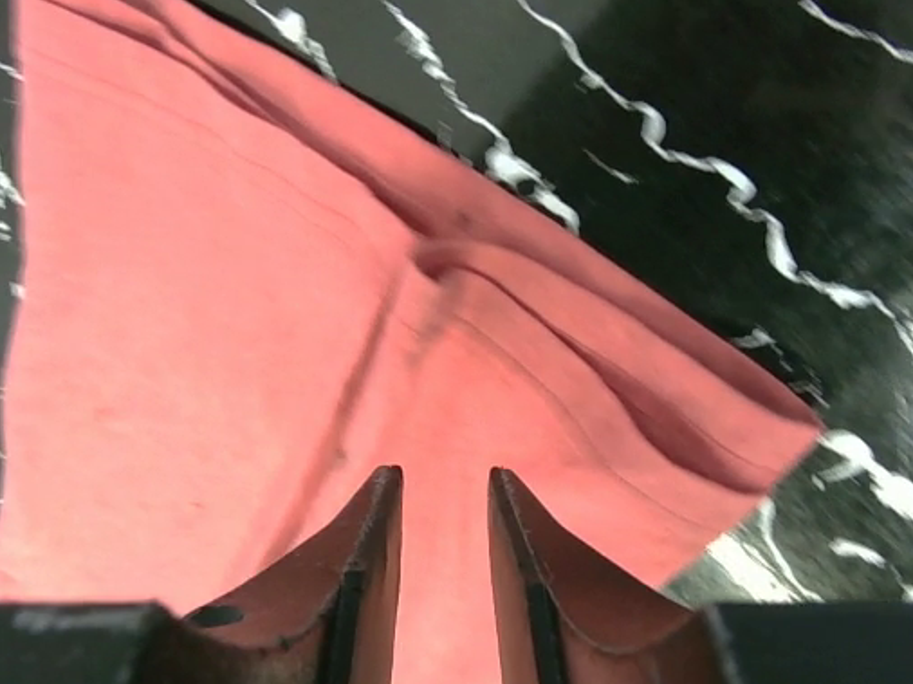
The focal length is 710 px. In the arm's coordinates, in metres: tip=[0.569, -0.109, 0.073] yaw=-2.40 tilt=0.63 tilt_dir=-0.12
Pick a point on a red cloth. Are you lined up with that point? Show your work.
Red cloth: at (285, 300)
Spot straight below the gripper: (532, 386)
Offset right in the image ≈ -0.080 m
Offset up in the image ≈ 0.016 m
Image right, in the arm's axes = (cos(yaw), sin(yaw)) = (cos(-2.40), sin(-2.40)) = (-0.737, -0.675)
Image up, in the arm's axes = (-sin(yaw), cos(yaw)) = (0.675, -0.737)
Move = offset right × image right + offset up × image up = -0.080 × (-0.737, -0.675) + 0.016 × (0.675, -0.737) = (0.070, 0.042) m
Target = tip + move = (0.569, -0.109) + (0.070, 0.042) = (0.639, -0.067) m
Distance to move = √(0.070² + 0.042²) = 0.082 m
Lined up (within 0.02 m)? 0.082 ≥ 0.02, so no
